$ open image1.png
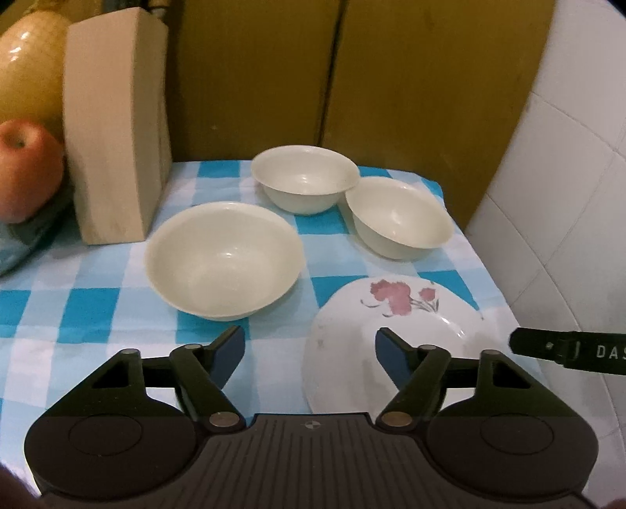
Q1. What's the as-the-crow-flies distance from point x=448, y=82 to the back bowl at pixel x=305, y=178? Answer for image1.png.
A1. It comes to 0.262m.

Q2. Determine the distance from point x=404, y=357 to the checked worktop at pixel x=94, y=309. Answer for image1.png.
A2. 0.227m

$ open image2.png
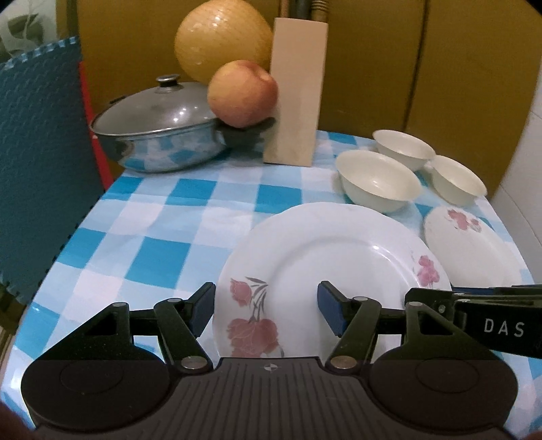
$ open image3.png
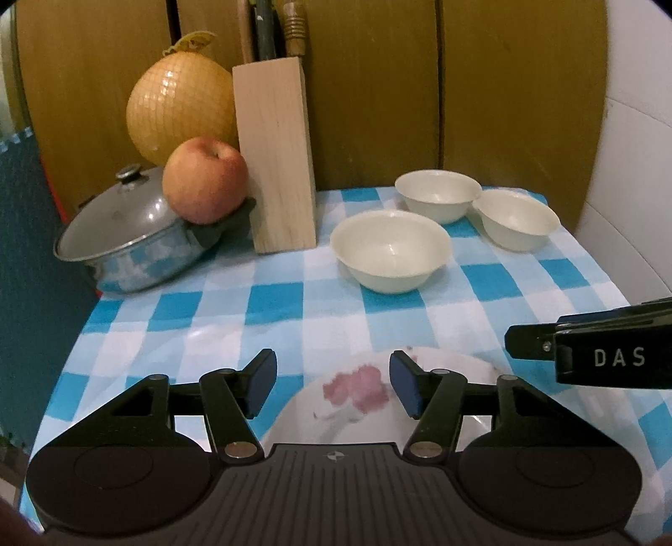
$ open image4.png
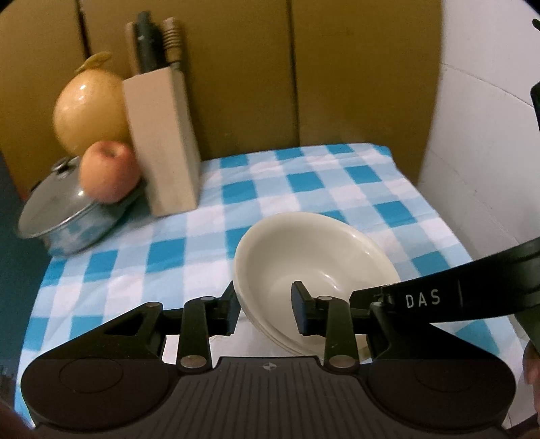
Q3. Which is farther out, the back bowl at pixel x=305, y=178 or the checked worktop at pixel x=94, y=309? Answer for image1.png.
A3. The back bowl is more distant.

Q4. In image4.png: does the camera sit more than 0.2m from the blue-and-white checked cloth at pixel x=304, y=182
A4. Yes

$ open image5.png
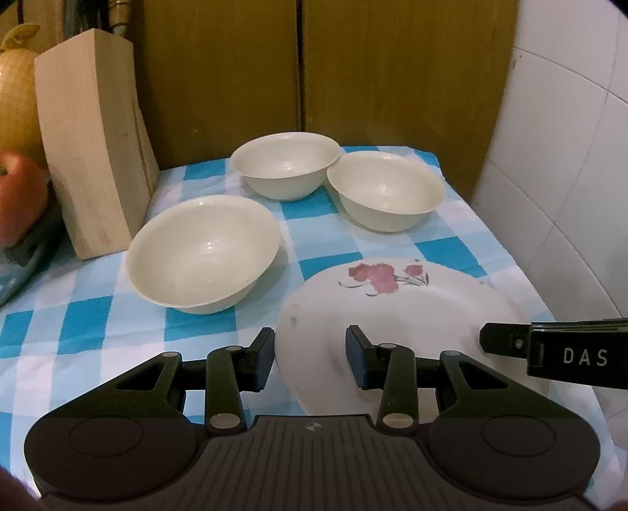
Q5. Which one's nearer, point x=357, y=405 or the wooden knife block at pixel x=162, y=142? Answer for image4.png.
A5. Going with point x=357, y=405.

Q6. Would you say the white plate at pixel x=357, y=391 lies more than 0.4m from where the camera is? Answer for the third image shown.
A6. No

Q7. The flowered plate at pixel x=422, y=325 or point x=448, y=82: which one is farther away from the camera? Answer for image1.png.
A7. Point x=448, y=82 is the farther one.

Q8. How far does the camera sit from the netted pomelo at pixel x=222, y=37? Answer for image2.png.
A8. The camera is 0.250m from the netted pomelo at pixel x=222, y=37.

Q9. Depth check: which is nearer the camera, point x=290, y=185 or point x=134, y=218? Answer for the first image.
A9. Looks like point x=134, y=218.

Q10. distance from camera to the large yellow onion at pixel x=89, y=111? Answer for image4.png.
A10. Looks like 0.252m.

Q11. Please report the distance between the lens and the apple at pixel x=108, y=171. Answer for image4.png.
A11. 0.239m or so.

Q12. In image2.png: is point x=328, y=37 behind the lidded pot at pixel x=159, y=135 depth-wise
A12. Yes

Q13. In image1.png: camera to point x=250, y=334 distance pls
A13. Close to 0.203m.

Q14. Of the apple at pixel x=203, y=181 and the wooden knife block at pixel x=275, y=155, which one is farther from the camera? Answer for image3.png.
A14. The farther one is the wooden knife block.

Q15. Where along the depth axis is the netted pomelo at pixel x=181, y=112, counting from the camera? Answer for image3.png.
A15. About 0.258m from the camera.

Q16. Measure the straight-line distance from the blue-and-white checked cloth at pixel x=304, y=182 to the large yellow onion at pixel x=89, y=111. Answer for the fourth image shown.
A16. I'd say 0.351m.

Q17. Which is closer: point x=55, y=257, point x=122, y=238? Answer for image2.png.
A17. Point x=122, y=238.

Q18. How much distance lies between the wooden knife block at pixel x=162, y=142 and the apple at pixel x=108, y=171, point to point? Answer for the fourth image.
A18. Estimated: 0.096m.

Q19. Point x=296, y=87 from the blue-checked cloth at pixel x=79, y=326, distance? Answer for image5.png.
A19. Somewhere around 0.361m.

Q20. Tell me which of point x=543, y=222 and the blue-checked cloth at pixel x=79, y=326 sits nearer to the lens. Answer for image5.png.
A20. That's the blue-checked cloth at pixel x=79, y=326.

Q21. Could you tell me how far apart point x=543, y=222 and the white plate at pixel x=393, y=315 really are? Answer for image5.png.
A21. My estimate is 0.399m.

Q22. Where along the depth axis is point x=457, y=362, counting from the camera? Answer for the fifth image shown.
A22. Approximately 0.086m.

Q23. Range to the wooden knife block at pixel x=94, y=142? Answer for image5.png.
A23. The depth is 0.180m.

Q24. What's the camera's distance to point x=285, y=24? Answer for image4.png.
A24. The camera is 0.336m from point x=285, y=24.

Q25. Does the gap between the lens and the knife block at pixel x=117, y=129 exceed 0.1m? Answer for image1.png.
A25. Yes

